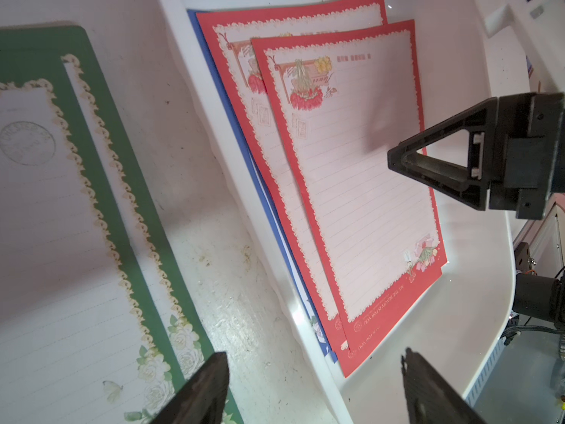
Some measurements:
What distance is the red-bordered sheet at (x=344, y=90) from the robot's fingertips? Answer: Close to 20.7 centimeters.
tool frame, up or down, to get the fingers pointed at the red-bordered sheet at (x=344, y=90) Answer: Shift up.
